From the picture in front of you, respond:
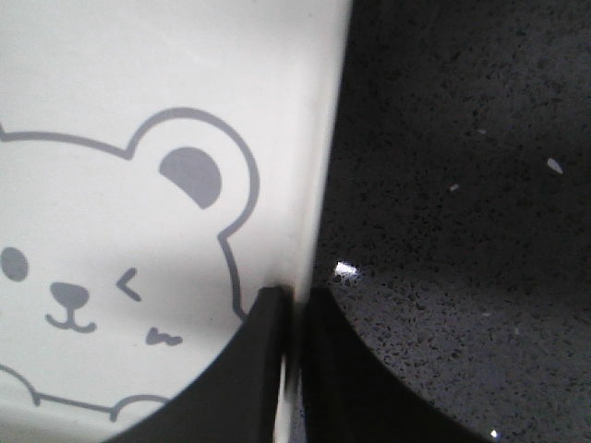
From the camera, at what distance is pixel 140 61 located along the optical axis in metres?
0.109

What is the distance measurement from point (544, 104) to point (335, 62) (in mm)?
94

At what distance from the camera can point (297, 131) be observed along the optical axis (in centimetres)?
11.1

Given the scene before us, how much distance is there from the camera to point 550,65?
0.549 feet

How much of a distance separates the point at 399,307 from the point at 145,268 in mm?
110

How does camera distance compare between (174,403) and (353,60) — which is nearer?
(174,403)

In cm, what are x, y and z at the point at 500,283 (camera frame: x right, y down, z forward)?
(8.1, 3.1, 18.2)

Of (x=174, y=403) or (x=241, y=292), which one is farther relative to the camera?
(x=241, y=292)

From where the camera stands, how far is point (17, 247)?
12.9 cm

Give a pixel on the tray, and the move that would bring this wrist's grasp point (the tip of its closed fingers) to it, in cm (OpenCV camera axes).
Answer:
(139,75), offset (-3.8, -6.1, -1.0)

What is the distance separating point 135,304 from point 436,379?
0.424 feet

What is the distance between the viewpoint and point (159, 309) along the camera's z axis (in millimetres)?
126

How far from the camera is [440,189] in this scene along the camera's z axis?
18.2cm

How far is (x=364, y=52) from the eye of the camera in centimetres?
17.9

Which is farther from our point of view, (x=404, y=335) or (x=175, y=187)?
(x=404, y=335)

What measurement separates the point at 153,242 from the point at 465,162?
121 millimetres

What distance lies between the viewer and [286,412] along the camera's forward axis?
115mm

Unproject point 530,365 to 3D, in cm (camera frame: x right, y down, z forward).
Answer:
(9.3, 6.4, 18.4)
